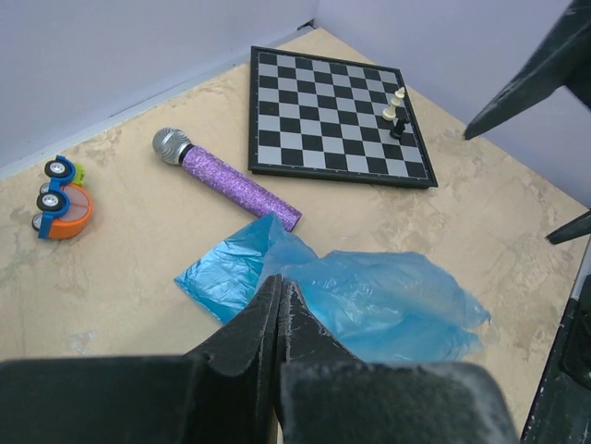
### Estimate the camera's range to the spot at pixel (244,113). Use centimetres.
62.6 cm

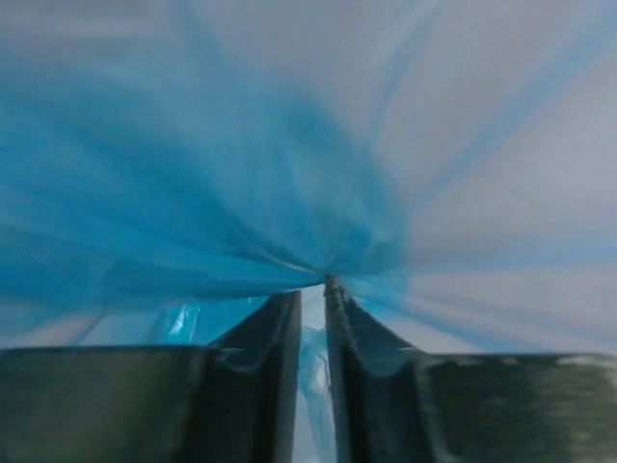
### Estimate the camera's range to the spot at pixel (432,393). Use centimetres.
3.1 cm

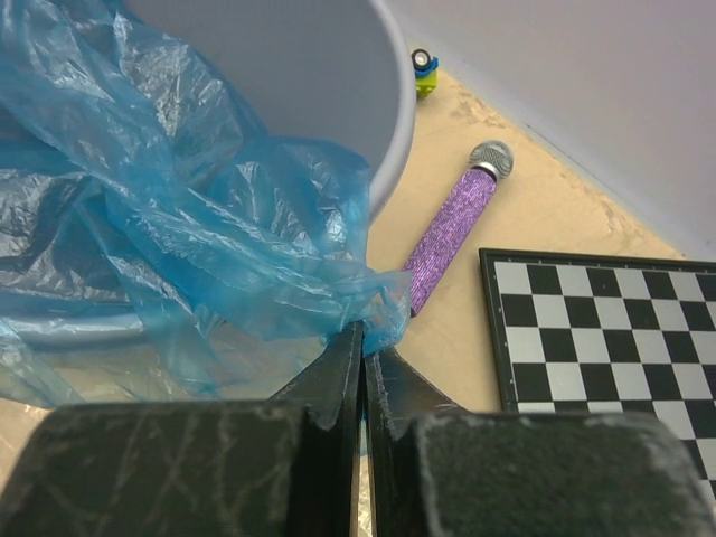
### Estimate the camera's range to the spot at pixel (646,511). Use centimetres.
2.9 cm

